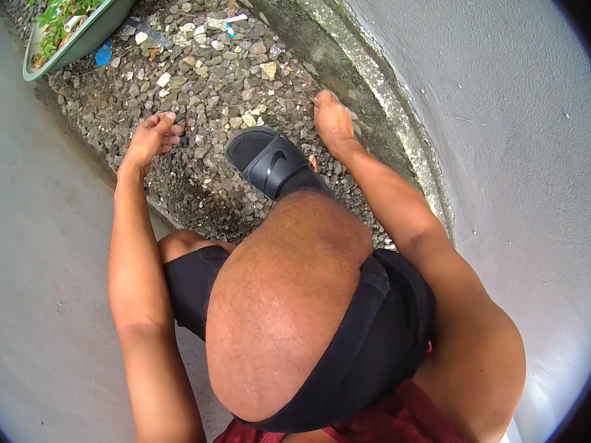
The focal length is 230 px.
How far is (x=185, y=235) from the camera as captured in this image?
314mm

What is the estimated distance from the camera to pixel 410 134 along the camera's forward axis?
0.307 metres

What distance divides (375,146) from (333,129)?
10.4 centimetres

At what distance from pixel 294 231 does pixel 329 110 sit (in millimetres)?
320

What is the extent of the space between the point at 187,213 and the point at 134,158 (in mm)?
249

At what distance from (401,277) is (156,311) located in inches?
10.10

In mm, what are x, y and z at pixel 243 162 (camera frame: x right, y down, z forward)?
(-103, -118, 432)

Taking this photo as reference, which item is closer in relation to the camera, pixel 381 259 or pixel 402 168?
pixel 381 259

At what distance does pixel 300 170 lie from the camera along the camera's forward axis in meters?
0.460

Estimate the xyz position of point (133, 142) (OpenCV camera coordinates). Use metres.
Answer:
(-0.249, -0.123, 0.271)

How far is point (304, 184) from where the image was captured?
0.474 meters

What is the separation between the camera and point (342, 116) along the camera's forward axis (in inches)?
15.33

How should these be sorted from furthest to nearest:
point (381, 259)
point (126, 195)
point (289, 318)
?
point (126, 195) > point (381, 259) > point (289, 318)

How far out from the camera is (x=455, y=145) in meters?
0.226

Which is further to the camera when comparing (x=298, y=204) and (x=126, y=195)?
(x=126, y=195)

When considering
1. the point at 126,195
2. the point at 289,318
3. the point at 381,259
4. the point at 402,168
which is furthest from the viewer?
the point at 402,168

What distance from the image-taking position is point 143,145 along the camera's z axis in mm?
271

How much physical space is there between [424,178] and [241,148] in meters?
0.353

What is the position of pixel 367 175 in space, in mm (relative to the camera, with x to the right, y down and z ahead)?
(121, -76, 362)

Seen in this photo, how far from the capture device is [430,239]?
0.880 feet

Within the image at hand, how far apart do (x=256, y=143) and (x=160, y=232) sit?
0.282 m

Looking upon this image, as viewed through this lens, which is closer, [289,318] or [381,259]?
[289,318]

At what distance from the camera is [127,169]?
0.838 feet
